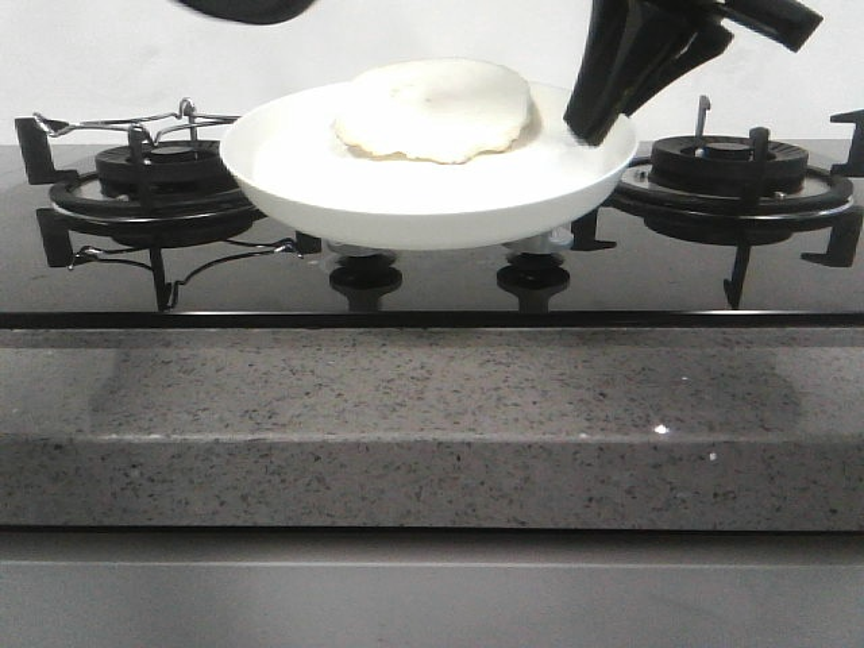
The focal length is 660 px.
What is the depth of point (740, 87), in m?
0.756
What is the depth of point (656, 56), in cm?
29.3
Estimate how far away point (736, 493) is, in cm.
23.7
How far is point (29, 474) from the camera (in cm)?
23.9
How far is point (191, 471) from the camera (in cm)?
23.8
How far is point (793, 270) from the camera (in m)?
0.832
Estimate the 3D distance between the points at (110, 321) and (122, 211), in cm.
16.9
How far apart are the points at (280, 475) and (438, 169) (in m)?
0.154
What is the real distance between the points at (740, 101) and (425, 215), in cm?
68.0
